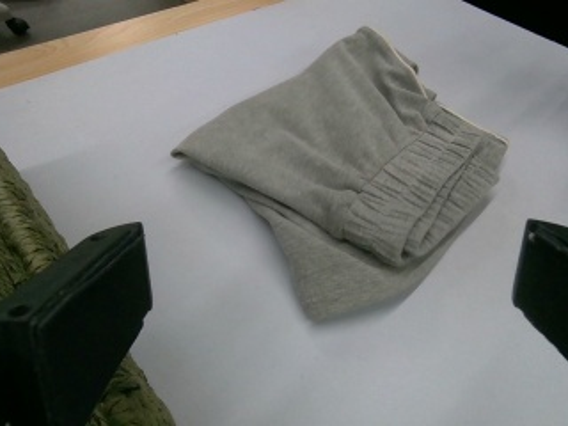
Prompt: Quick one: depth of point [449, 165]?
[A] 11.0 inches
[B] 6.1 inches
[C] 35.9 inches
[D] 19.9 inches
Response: A

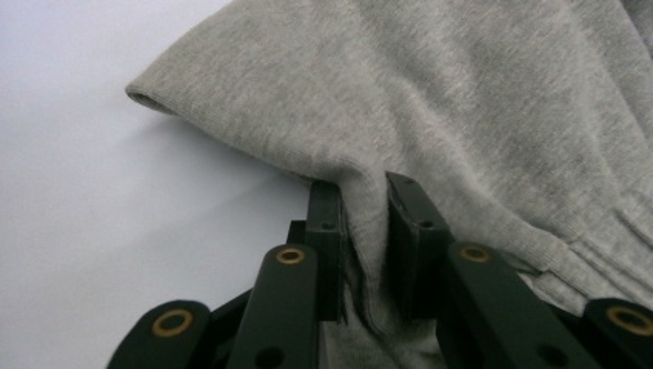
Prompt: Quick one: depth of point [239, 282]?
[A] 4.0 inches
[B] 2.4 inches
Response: A

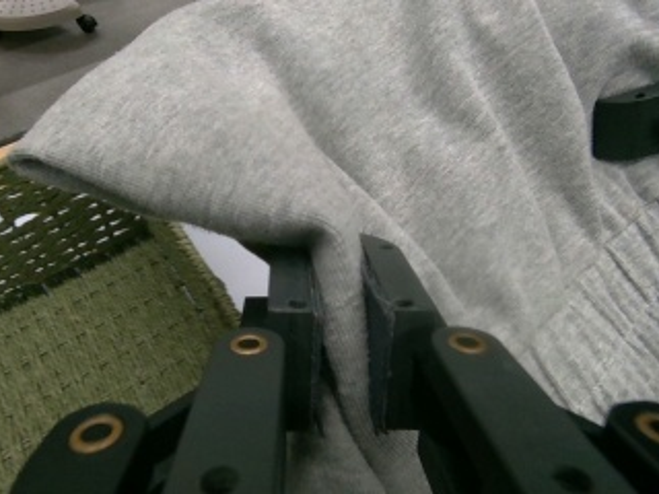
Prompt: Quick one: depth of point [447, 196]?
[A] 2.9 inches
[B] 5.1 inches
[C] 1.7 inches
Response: B

